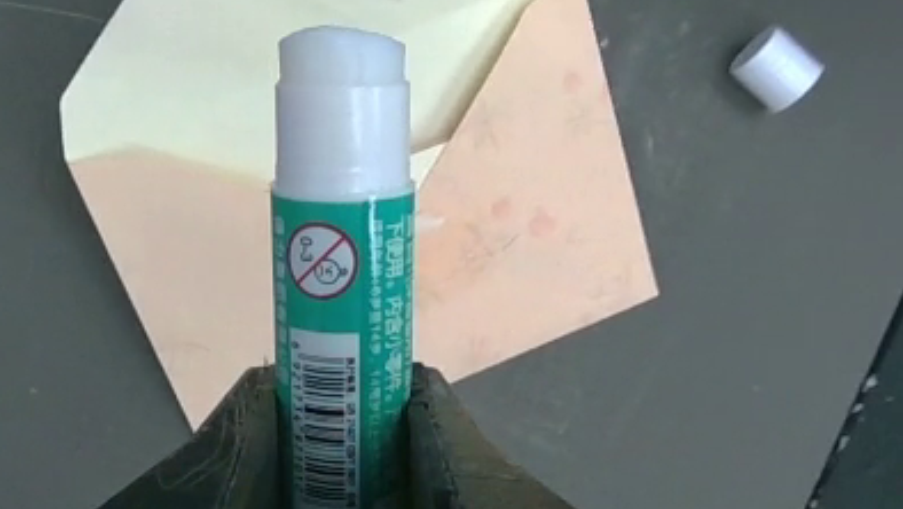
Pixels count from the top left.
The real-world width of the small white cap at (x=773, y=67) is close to 0.024 m.
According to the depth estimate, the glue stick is 0.114 m from the camera.
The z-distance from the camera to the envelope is 0.277 m.
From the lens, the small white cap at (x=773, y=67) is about 0.289 m away.
